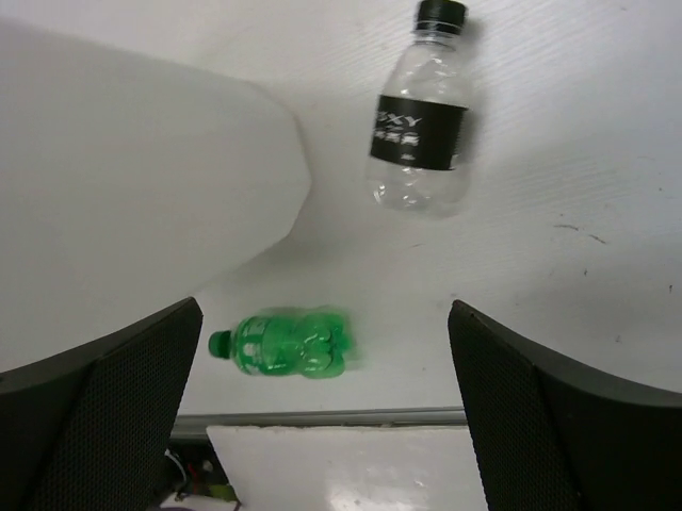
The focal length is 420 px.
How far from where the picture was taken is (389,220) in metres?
0.359

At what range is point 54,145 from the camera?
0.172 meters

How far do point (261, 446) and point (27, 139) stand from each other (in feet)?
1.526

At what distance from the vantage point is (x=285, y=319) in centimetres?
41.3

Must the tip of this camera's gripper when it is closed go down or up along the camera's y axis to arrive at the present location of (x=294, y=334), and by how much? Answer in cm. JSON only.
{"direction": "down", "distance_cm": 5.2}

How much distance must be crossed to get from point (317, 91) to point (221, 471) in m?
0.523

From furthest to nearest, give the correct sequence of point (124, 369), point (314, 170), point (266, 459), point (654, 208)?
point (266, 459)
point (314, 170)
point (654, 208)
point (124, 369)

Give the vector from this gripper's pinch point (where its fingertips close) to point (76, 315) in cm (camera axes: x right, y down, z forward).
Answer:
(-11.6, 0.8, 4.2)

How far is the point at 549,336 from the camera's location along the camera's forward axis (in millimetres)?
326

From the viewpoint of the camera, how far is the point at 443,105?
0.261 m

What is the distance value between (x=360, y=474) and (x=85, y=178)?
0.414 metres

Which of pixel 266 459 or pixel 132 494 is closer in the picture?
pixel 132 494

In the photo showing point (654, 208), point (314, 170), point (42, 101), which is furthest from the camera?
point (314, 170)

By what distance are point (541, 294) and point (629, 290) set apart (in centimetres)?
5.6

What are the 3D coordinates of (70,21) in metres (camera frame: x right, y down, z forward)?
(-0.301, -0.268, 0.459)

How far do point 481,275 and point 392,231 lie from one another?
81 millimetres

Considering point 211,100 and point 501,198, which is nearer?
point 211,100

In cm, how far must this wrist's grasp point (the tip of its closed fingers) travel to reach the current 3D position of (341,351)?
25.4

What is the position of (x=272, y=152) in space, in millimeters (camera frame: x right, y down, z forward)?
(-54, -85, 326)

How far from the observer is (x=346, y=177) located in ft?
1.195

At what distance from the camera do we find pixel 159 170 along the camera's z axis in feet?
0.730

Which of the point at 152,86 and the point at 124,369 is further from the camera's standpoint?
the point at 152,86

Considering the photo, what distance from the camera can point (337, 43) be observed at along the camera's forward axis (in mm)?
332

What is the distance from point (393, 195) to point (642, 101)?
16.3 cm

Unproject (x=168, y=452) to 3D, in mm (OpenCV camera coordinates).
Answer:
(-255, 283, 612)

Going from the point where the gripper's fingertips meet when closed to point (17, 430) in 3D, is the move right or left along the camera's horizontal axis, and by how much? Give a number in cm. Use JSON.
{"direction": "left", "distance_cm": 4.7}

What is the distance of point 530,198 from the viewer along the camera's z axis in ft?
0.990
